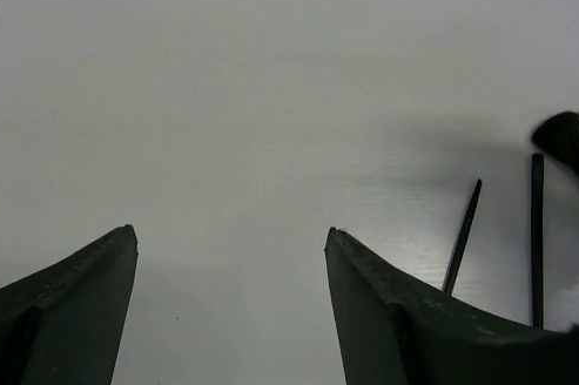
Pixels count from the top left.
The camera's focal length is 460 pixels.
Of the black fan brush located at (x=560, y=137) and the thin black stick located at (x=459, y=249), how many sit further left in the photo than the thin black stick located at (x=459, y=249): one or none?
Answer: none
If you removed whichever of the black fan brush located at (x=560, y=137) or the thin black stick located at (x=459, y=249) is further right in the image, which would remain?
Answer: the thin black stick
